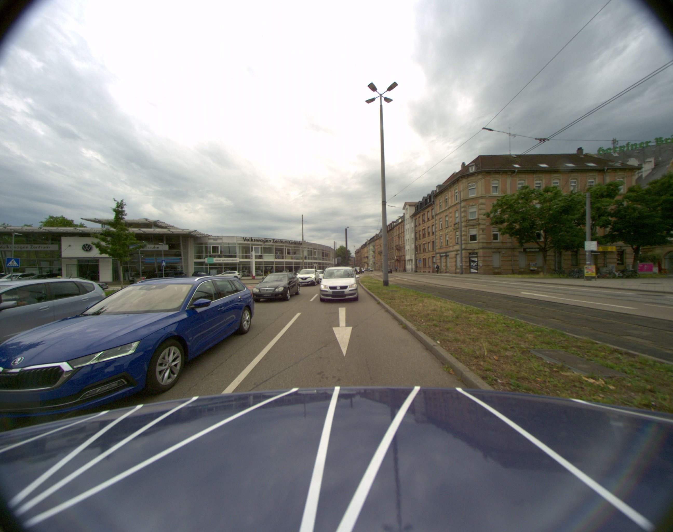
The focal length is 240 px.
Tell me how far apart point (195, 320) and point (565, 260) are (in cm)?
4781

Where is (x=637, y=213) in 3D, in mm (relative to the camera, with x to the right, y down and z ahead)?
(33076, -6052, 26121)

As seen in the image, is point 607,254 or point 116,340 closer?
point 116,340

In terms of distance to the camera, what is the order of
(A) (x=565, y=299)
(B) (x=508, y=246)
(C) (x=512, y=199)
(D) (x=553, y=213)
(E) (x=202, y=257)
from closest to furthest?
(A) (x=565, y=299)
(D) (x=553, y=213)
(C) (x=512, y=199)
(B) (x=508, y=246)
(E) (x=202, y=257)

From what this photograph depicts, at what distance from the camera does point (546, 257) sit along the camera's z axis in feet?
116

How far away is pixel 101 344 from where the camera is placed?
276cm

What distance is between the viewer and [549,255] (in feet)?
116

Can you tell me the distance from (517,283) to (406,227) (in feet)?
148

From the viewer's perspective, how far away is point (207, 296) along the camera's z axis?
4.59 meters

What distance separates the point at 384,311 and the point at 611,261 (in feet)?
156

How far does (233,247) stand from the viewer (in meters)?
43.3

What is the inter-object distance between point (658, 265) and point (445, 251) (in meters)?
29.4

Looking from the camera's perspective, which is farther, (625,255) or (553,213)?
(625,255)

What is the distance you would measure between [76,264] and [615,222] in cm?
6911

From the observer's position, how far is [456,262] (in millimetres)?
39476

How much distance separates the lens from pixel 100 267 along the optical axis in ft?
106

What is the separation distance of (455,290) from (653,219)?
2908cm

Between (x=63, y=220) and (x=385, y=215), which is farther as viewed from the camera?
(x=63, y=220)

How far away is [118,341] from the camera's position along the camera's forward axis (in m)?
2.82

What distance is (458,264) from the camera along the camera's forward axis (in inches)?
1542

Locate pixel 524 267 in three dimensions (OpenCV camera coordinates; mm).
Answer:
(27975, -211, 35378)

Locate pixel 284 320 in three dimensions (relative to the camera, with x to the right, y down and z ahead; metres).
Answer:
(-1.74, 1.69, 7.78)

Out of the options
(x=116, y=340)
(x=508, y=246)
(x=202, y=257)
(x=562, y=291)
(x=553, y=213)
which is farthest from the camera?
(x=202, y=257)
